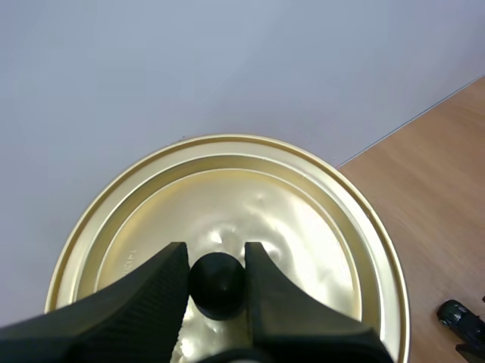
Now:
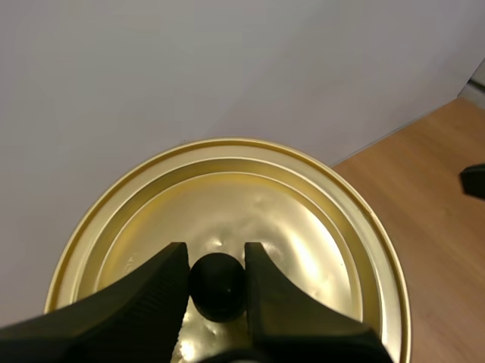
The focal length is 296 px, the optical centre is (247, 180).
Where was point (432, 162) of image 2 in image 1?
[479, 140]
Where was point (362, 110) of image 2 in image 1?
[390, 83]
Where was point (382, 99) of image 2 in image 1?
[413, 69]
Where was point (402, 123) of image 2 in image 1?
[438, 97]
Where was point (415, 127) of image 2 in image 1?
[454, 100]
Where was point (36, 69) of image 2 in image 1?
out of view
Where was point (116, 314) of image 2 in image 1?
on the gripper
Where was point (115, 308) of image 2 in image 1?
on the gripper
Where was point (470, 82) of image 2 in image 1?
out of view
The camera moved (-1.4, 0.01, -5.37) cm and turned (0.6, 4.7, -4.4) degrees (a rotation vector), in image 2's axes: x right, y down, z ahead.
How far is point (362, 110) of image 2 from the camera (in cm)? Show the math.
Match in image 1: (390, 83)
Lens distortion: small
Corrected for the turn = (390, 83) rotated by (-0.6, -4.7, 4.4) degrees = (367, 100)
Shift in y = 100 - 110 = -10 px
Pixels from centre = 100 - 180 = -80 px
Depth = (focal length × move down - pixels from centre × move ahead) / shift = (296 × 0.01 - (-80) × (-5.37)) / (-10) = (2.96 - 429.6) / (-10) = -426.64 / (-10) = 42.7 cm
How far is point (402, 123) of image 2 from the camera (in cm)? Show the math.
Match in image 1: (438, 97)
Lens distortion: small
Corrected for the turn = (438, 97) rotated by (-0.6, -4.7, 4.4) degrees = (410, 117)
Shift in x = 410 - 402 = 8 px, too small to triangulate
Depth by eye ≈ 55.4 cm
